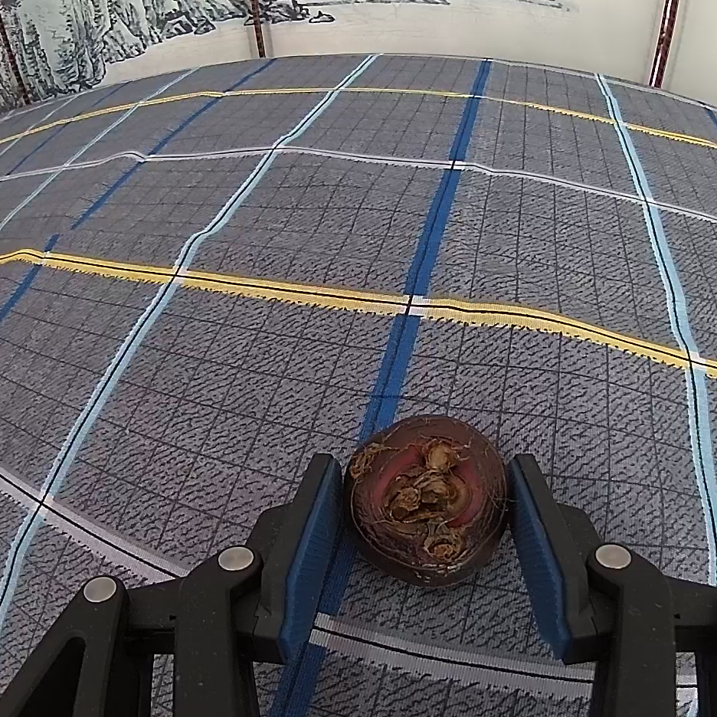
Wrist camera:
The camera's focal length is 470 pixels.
**Does the dark brown bulb-like fruit seen at x=428, y=522 measure wider than 6.5 centimetres across?**
No

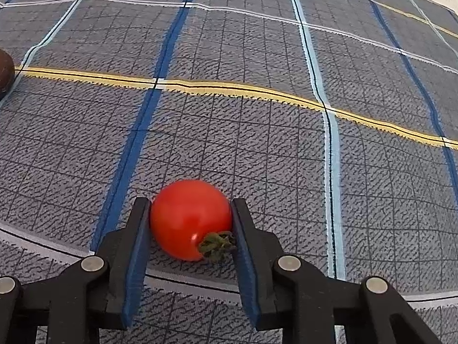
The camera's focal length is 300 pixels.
**Does the red tomato seen at x=190, y=226 measure wider than 7 centimetres across?**
No

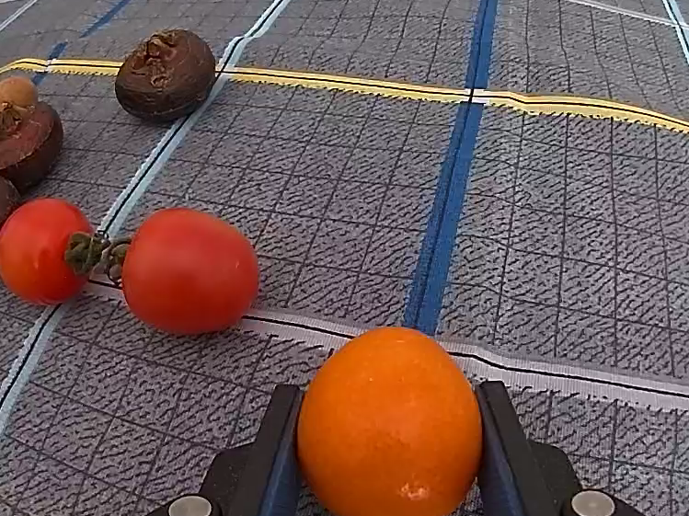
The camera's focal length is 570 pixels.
**Does the orange seen at x=388, y=429 measure wider than 5.7 centimetres across?**
No

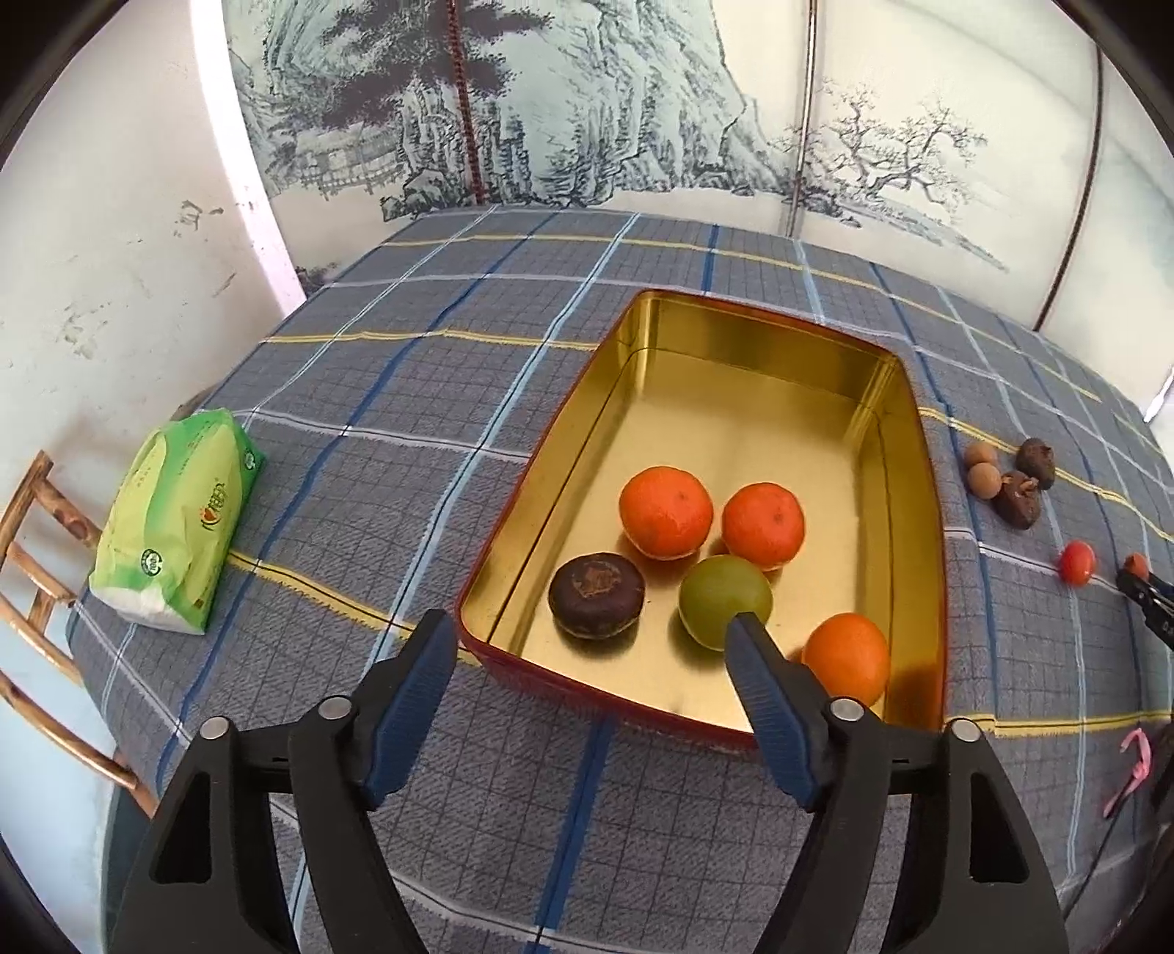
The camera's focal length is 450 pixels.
**Does the dark brown round mangosteen seen at x=596, y=595 measure wider than 8 centimetres across?**
No

